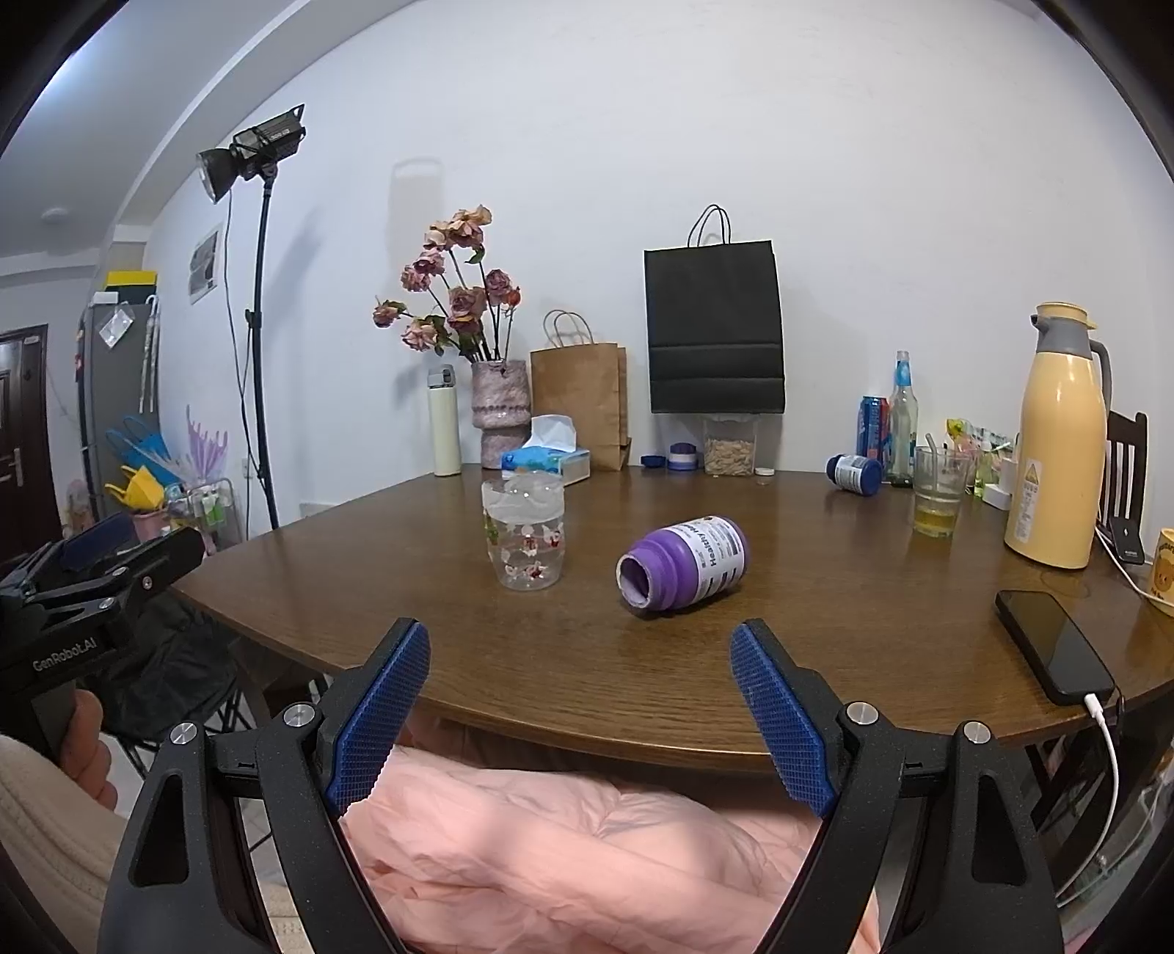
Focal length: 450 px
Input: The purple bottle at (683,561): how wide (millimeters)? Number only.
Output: 64
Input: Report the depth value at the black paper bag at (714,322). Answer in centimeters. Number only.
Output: 74.9
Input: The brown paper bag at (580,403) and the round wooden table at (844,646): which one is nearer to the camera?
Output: round wooden table
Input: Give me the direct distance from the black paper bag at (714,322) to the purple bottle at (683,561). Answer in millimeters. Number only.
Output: 588
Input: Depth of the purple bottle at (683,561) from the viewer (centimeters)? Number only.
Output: 31.9
